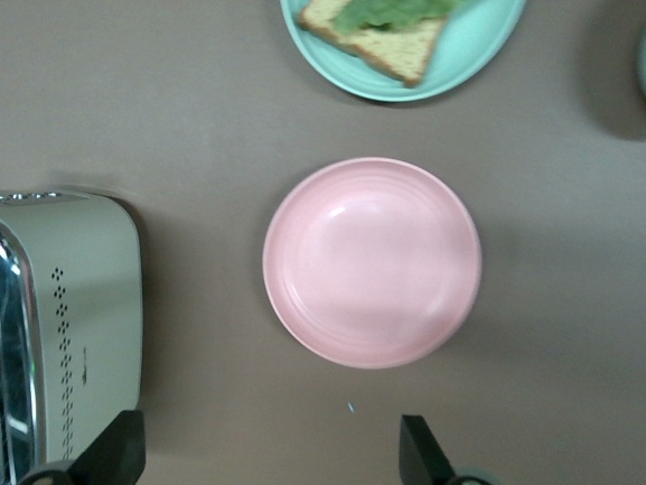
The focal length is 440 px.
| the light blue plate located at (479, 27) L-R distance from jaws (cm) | right 16.0 |
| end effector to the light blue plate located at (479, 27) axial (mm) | 219 |
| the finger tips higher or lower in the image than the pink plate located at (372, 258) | lower |
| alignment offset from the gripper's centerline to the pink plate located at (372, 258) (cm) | right 8.0, up 5.4 |
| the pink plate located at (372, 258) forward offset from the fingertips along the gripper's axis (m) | 0.266 |
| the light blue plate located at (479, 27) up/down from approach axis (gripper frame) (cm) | up 25.0 |
